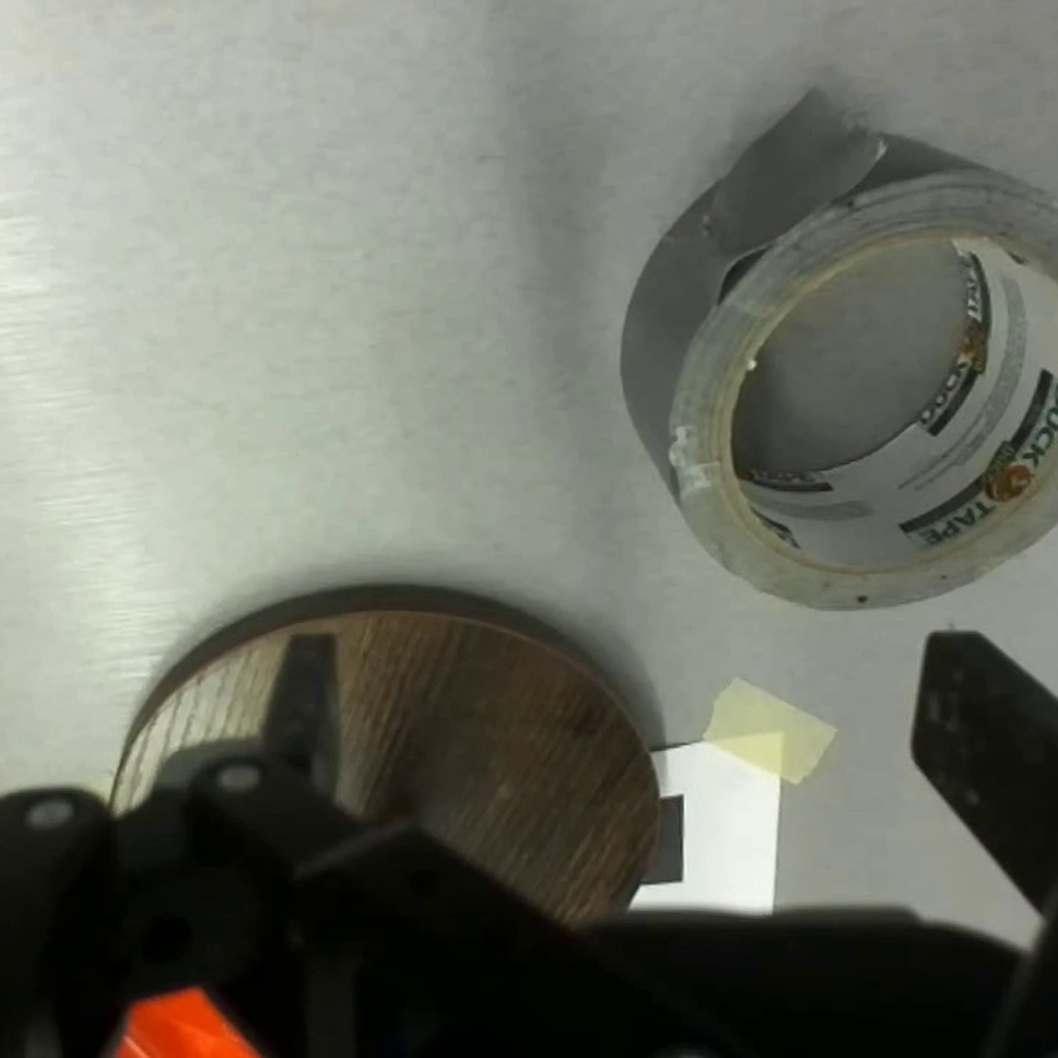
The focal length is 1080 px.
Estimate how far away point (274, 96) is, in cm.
24.2
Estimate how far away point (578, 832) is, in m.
0.34
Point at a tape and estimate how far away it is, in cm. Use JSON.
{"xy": [870, 531], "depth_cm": 26.2}
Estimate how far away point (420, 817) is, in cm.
32.9
